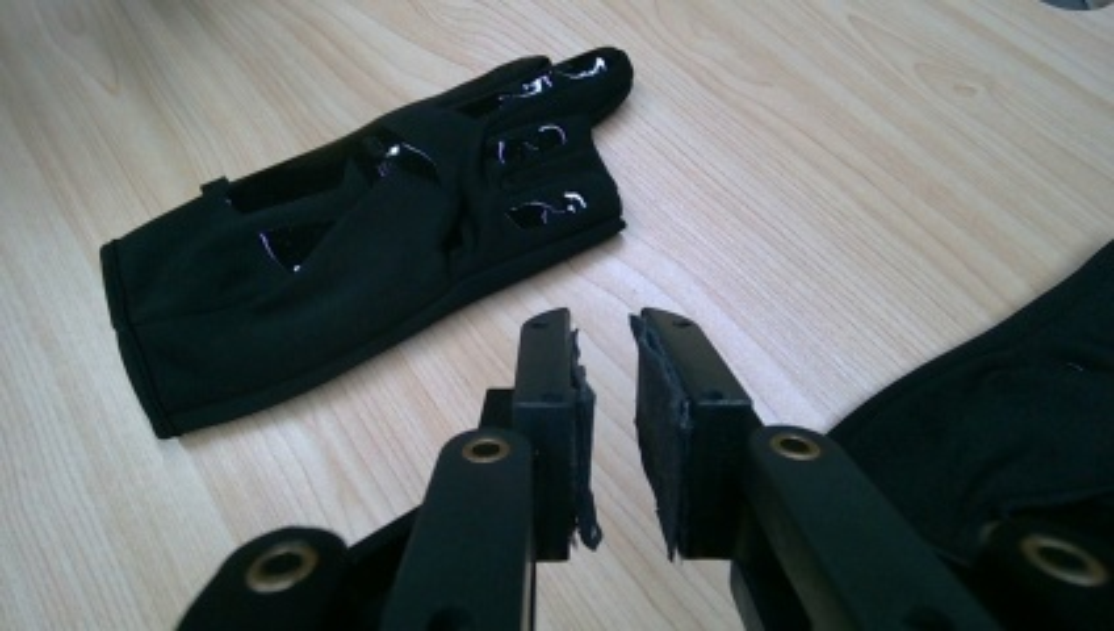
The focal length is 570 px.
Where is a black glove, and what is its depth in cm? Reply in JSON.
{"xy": [321, 253], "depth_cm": 20.7}
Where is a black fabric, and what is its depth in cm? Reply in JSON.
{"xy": [981, 440], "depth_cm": 18.4}
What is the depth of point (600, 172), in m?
0.226
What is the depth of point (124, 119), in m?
0.253
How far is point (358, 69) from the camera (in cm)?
26.2
